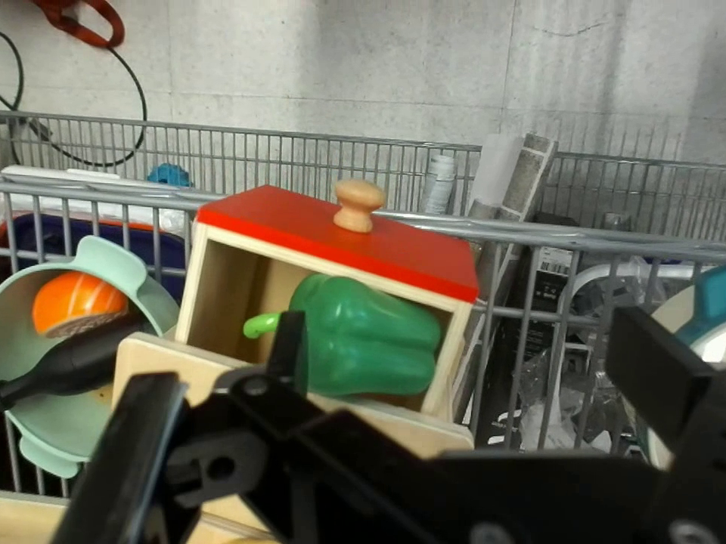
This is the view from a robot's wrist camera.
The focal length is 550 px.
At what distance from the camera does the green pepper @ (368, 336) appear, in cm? About 19.3 centimetres from the camera.
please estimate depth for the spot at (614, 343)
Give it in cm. Looks like 15.8 centimetres.
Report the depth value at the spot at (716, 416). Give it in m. 0.097 metres from the camera.
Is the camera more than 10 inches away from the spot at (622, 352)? No
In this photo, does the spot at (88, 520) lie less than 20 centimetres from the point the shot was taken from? Yes
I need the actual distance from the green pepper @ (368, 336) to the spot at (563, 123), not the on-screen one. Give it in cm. My estimate is 84.6 centimetres.
